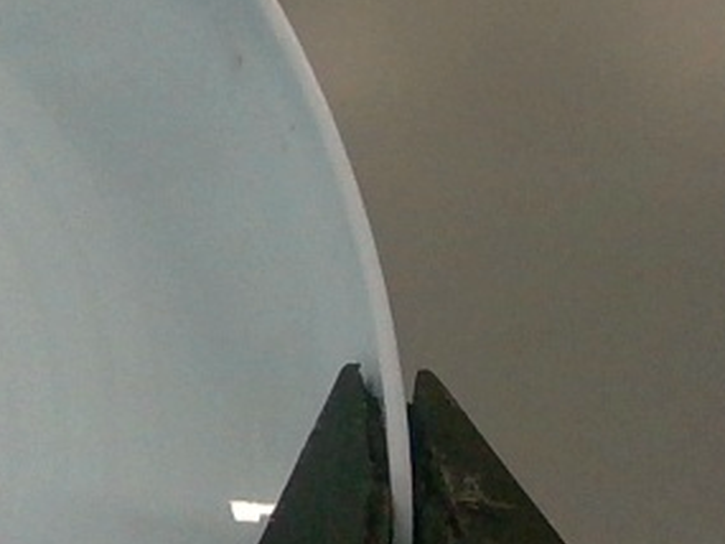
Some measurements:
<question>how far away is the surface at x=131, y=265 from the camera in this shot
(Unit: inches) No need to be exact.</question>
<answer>5 in or so.</answer>
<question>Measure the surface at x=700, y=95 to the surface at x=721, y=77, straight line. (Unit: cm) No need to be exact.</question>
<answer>Estimated: 4 cm.</answer>
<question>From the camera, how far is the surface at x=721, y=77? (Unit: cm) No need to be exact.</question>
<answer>Depth: 143 cm.</answer>
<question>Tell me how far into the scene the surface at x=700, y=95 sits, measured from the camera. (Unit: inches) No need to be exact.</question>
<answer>Estimated at 56 in.</answer>
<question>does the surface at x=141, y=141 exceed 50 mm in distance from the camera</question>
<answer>Yes.</answer>
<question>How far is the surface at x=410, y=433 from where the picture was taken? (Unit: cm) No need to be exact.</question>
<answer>Depth: 9 cm.</answer>
